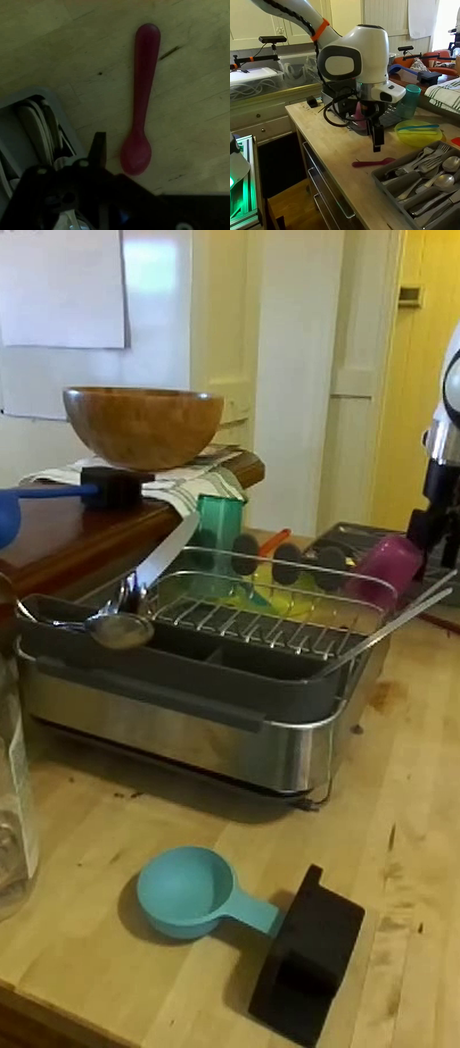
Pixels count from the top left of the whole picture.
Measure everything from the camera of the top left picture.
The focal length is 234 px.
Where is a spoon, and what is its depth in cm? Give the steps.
Position in the image: (143, 86)
Opposite edges: (133, 175), (148, 23)
Size in the image = √((148 - 133)² + (175 - 23)²) = 153 px
Physical size ≈ 15.7 cm
Depth = focal length × physical size / size in the image = 234 × 15.7 / 153 = 24.0 cm
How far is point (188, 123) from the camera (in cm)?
24.2
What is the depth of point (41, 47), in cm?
20.9
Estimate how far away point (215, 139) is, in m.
0.250
